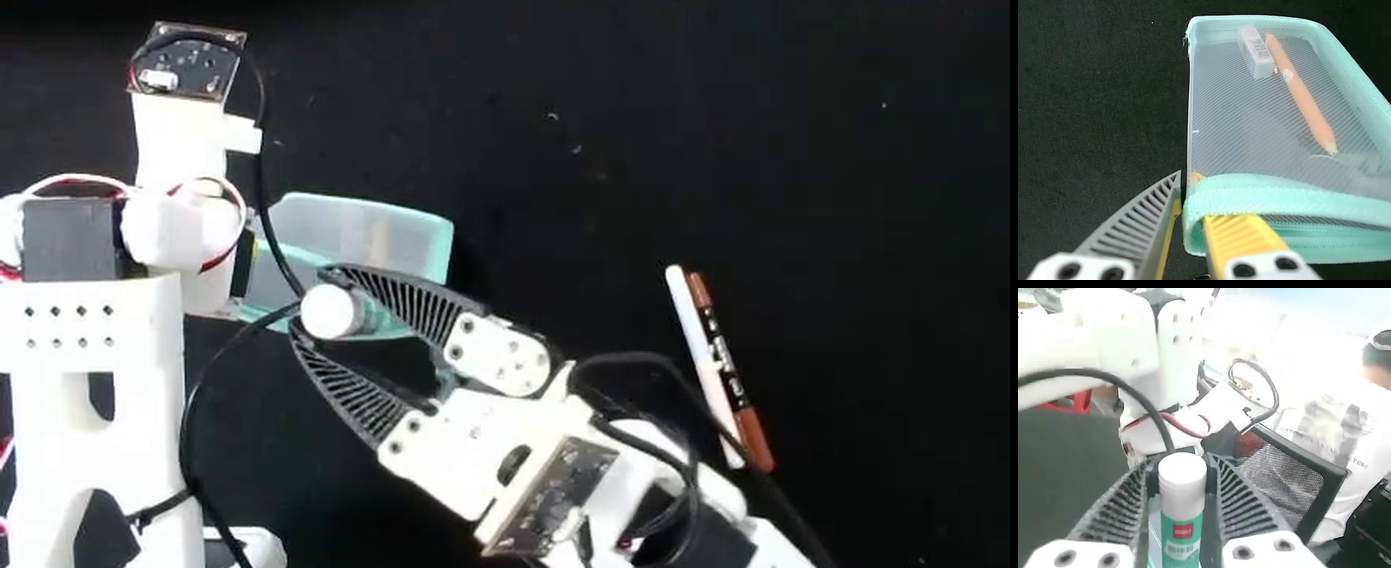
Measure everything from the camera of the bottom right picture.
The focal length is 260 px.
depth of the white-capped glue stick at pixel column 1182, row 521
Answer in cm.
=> About 12.9 centimetres
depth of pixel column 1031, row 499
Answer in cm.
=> About 37.4 centimetres
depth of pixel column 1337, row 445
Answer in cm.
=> About 72.2 centimetres
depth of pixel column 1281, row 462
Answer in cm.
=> About 62.1 centimetres
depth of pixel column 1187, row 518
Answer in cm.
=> About 12.9 centimetres
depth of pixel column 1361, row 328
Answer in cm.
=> About 187.2 centimetres
